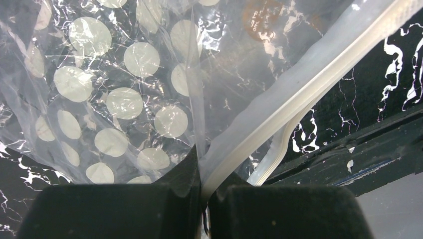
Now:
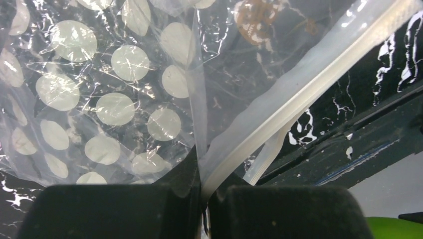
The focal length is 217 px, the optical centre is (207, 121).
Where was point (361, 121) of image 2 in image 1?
[364, 136]
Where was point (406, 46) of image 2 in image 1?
[414, 67]
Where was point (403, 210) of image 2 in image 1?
[401, 230]
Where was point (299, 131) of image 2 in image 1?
[303, 139]
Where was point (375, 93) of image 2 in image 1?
[380, 110]
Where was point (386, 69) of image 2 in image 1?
[392, 87]
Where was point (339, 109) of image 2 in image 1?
[343, 121]
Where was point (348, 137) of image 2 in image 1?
[350, 150]
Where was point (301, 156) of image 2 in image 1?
[302, 164]
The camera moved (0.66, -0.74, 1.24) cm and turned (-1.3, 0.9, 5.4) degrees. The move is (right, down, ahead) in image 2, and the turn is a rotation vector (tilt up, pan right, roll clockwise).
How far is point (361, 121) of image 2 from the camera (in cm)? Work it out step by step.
In image 1: (364, 136)
Lens distortion: small
Without the rotation = (364, 136) rotated by (1.3, -0.9, -5.4) degrees = (359, 116)
Disparity in y = 116 - 121 = -5 px, too small to triangulate
Depth ≈ 31.7 cm
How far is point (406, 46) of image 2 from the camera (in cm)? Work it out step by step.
In image 1: (414, 67)
Lens distortion: small
Without the rotation = (414, 67) rotated by (1.3, -0.9, -5.4) degrees = (403, 44)
Disparity in x = 403 - 406 = -3 px, too small to triangulate
Depth ≈ 27.2 cm
